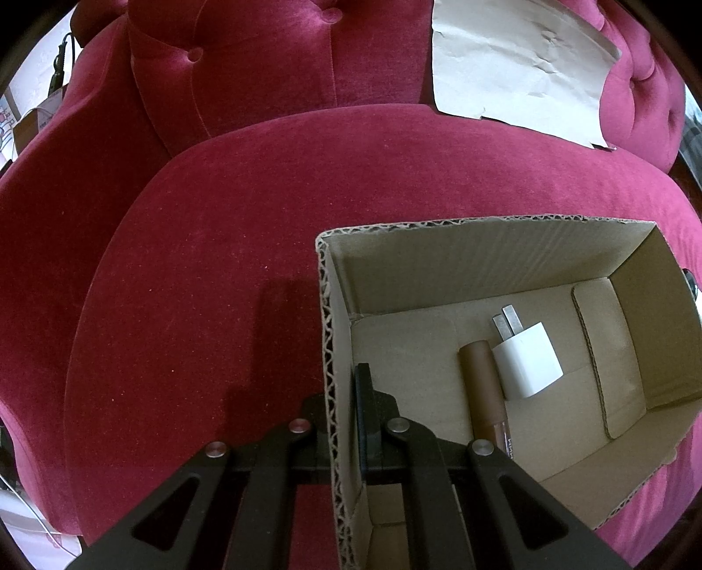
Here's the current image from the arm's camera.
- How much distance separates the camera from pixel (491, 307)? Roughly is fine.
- 5 in.
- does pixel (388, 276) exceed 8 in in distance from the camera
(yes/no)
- No.
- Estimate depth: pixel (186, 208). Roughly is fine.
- 8 in.
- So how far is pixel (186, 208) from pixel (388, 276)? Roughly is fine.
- 8 in.
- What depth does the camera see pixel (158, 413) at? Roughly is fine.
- 5 in.
